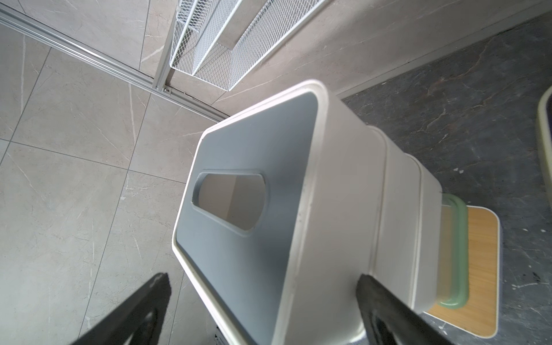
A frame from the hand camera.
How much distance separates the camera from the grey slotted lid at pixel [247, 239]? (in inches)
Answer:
4.6 inches
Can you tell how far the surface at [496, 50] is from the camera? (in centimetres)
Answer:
31.5 centimetres
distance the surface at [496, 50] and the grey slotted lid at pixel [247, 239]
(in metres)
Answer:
0.488 metres
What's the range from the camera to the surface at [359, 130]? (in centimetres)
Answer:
10.6 centimetres
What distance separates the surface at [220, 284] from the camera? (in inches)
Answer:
5.0 inches
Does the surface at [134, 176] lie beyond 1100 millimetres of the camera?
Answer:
no
